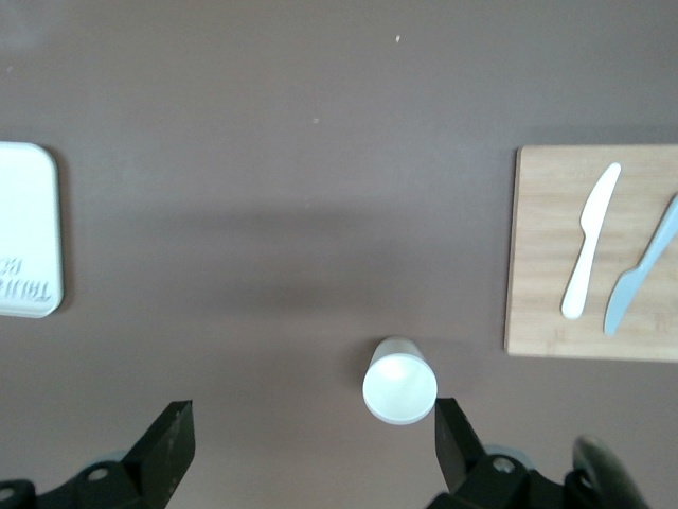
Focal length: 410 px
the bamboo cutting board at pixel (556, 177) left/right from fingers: 10 inches right
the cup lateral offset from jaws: 3 inches right
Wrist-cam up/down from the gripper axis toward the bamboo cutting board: up
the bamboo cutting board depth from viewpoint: 17 inches
